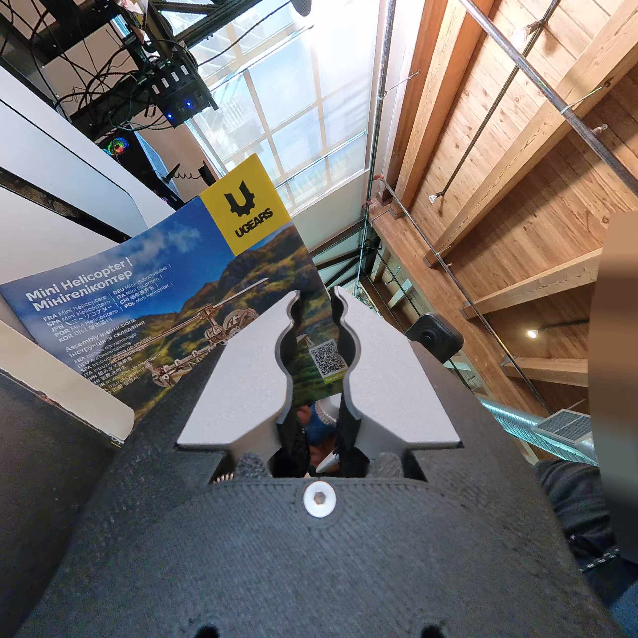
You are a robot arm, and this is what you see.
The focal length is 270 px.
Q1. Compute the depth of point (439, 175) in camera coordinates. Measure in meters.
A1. 4.0 m.

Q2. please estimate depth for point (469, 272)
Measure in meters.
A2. 4.6 m.

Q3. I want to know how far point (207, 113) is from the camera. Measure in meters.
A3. 2.5 m.

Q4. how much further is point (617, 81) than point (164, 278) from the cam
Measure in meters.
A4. 1.6 m.

